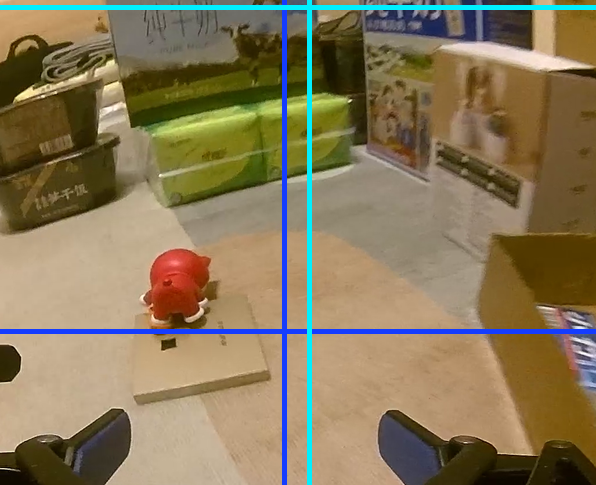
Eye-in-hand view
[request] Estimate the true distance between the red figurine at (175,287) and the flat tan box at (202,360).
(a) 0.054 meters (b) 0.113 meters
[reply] (a) 0.054 meters
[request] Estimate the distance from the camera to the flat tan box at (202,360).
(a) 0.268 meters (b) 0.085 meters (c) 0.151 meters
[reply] (a) 0.268 meters
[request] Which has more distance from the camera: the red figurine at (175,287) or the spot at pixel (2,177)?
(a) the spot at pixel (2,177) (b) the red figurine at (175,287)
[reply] (a) the spot at pixel (2,177)
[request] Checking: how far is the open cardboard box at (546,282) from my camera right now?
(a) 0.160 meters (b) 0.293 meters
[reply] (b) 0.293 meters
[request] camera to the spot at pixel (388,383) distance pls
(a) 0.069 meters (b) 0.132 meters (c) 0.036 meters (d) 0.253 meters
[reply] (d) 0.253 meters
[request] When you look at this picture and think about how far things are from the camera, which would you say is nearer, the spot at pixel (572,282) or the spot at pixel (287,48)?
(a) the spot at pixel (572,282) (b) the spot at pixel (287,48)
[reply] (a) the spot at pixel (572,282)
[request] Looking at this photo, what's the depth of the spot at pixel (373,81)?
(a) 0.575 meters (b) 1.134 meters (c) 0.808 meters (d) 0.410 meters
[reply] (a) 0.575 meters
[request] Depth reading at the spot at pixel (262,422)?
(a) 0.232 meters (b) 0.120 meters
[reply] (a) 0.232 meters
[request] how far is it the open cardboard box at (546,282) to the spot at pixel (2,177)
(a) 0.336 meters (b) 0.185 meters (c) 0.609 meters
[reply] (c) 0.609 meters
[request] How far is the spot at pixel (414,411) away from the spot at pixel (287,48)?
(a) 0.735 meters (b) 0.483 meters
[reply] (b) 0.483 meters
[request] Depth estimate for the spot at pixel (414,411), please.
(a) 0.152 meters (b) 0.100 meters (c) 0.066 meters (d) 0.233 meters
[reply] (d) 0.233 meters
